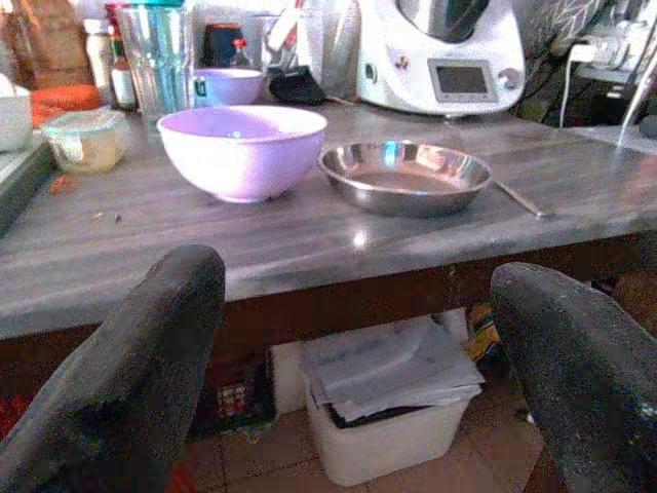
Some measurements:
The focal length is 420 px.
- Estimate the extra distance from the camera to the surface at 183,193 compared with the surface at 363,280. (in cm) Use a full sentence.
- Depth-wise, the surface at 183,193 exceeds the surface at 363,280 by 7.9 cm.
- Estimate the distance from the camera to the surface at 72,220. (in cm) Use a full sentence.
- The distance between the camera and the surface at 72,220 comes out to 32.3 cm.
- How far away from the viewer does the surface at 470,38 sit, in cm? Use a full sentence.
- The surface at 470,38 sits 73.8 cm from the camera.
- Quick one: depth of the surface at 292,96, in cm? Use a full sentence.
- Along the camera's viewing axis, the surface at 292,96 is 77.8 cm out.
- Work out how far the surface at 265,45 is from the camera's viewpoint. (in cm) Use a full sentence.
- From the lens, the surface at 265,45 is about 79.4 cm away.
- If I'm looking through this camera, how far away is the surface at 62,307, in cm? Use a full sentence.
- The z-distance from the camera to the surface at 62,307 is 23.2 cm.
- Distance between the surface at 72,220 and the surface at 470,38 please
(in cm) Use a full sentence.
- As the crow flies, the surface at 72,220 to the surface at 470,38 is 70.3 cm.
